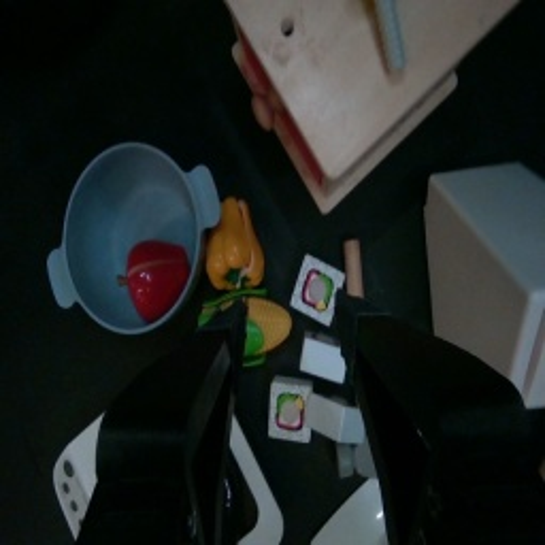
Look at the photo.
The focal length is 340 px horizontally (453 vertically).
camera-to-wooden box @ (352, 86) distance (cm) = 20.2
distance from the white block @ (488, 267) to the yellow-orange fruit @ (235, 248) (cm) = 17.8
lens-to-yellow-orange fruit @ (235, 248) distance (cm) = 27.1
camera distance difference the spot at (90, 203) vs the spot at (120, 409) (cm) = 21.7
